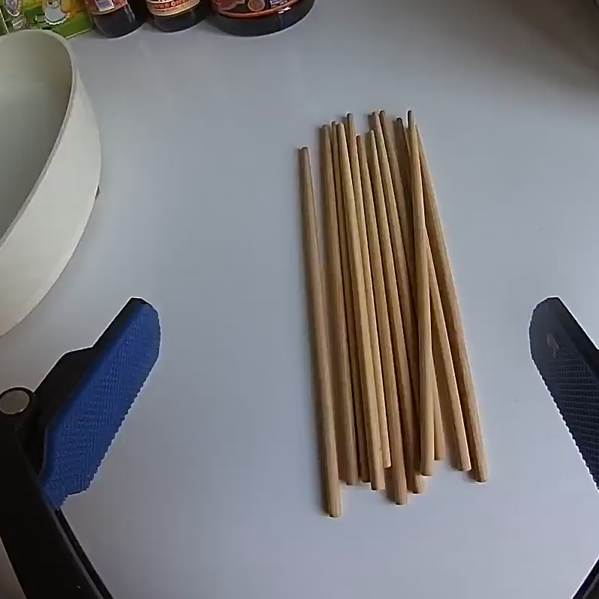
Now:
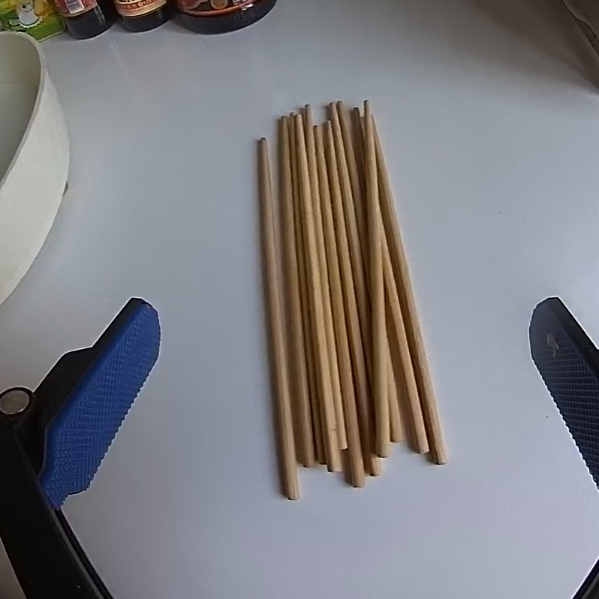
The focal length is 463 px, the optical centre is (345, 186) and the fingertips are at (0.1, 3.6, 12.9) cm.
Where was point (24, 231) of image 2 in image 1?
[54, 235]
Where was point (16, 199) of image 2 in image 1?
[48, 204]
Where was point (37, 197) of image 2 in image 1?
[66, 201]
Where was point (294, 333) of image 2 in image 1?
[339, 349]
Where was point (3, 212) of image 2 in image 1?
[35, 218]
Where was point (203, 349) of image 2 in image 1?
[242, 362]
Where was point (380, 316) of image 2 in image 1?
[426, 332]
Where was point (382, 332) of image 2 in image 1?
[428, 349]
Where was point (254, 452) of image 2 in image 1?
[296, 469]
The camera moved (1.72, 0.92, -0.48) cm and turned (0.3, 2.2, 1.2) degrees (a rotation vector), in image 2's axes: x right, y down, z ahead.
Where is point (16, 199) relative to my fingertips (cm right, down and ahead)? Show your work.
Same point in image 1: (48, 204)
Lens distortion: too large to triangulate
Depth by eye ≈ 23.5 cm
Right of the camera ≈ -20.5 cm
Down from the camera ≈ 0.8 cm
Offset = (right, down, depth) − fingertips = (-20.5, 0.8, 23.5) − (0.1, 3.6, 12.9) = (-20.6, -2.8, 10.6) cm
Between the fingers? no
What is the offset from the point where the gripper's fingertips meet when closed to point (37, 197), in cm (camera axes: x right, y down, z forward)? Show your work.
Same point in image 1: (66, 201)
Lens distortion: too large to triangulate
Depth by eye ≈ 26.0 cm
Right of the camera ≈ -20.6 cm
Down from the camera ≈ 0.7 cm
Offset = (right, down, depth) − fingertips = (-20.6, 0.7, 26.0) − (0.1, 3.6, 12.9) = (-20.7, -2.9, 13.1) cm
Between the fingers? no
